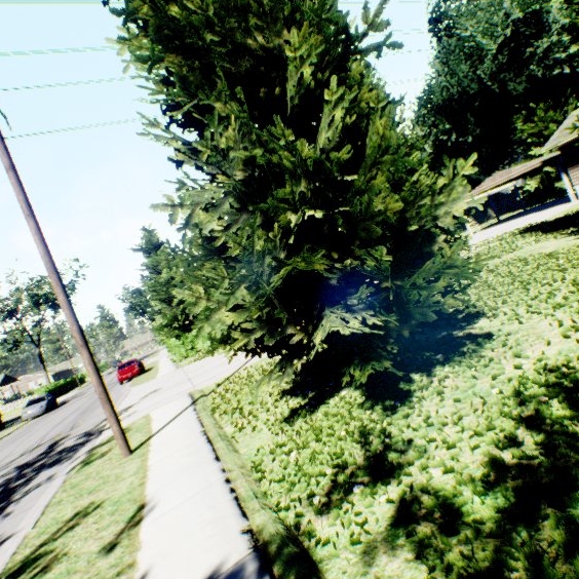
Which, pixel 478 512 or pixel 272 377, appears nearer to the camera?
pixel 478 512

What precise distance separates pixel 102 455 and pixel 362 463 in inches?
300

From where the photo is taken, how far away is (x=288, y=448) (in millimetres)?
4805

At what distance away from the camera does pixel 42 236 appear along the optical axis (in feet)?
24.6

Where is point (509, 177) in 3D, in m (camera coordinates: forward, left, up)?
(27.80, -19.04, 9.72)

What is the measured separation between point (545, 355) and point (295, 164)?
4204mm

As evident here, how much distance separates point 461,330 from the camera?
695 centimetres

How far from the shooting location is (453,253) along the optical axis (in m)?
3.82

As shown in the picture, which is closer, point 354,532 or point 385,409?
point 354,532

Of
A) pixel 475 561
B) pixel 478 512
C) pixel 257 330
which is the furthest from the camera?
pixel 257 330

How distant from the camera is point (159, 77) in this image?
19.3 ft

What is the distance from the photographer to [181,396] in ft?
38.7

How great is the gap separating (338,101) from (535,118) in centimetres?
4395

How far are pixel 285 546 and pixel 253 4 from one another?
238 inches

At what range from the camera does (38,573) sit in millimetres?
4272

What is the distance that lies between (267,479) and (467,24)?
182 feet

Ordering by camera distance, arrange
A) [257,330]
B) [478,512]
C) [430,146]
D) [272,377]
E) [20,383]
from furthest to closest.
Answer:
[20,383], [430,146], [272,377], [257,330], [478,512]

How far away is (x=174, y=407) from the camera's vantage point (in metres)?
10.6

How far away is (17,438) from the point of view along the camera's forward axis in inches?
786

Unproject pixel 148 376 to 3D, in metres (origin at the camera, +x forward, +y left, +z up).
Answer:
(24.30, 10.27, -6.31)

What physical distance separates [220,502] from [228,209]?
3.95 m

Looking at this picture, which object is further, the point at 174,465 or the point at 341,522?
the point at 174,465

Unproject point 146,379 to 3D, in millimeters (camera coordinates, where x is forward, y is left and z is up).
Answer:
(22719, 9738, -6107)
